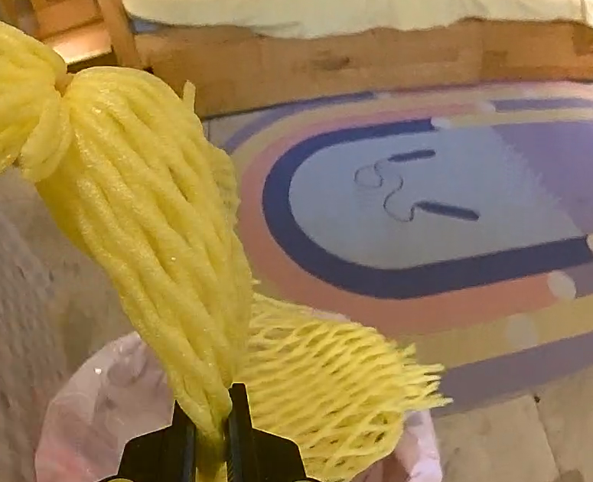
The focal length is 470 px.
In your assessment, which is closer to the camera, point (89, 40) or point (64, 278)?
point (64, 278)

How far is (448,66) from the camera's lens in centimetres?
125.2

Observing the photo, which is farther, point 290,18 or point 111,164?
point 290,18

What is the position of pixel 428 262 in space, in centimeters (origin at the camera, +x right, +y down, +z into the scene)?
(22.8, 3.4, 79.5)

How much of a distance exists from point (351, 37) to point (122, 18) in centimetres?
59.0

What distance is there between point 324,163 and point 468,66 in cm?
60.5

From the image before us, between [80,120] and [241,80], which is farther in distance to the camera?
[241,80]

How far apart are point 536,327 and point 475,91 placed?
2.737 ft

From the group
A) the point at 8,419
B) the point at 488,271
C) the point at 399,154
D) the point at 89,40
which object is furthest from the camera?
the point at 89,40

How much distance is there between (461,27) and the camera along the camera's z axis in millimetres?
1177

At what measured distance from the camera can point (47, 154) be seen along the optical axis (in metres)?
0.078

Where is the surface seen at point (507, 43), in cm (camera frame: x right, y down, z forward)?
(64.5, -58.6, 121.7)

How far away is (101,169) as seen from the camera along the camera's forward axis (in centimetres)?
8.3

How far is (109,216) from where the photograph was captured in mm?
83

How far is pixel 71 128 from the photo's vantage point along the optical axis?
0.083 meters

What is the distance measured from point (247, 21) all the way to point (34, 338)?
3.111ft

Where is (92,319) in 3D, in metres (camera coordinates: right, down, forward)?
(-0.354, 0.135, 0.764)

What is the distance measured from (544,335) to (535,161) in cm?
49.8

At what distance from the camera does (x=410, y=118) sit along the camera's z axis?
3.835 ft

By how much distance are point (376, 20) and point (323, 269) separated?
0.732 meters

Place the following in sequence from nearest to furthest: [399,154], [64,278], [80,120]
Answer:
[80,120]
[64,278]
[399,154]

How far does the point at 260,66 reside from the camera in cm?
119.2

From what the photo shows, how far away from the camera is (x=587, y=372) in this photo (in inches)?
23.76
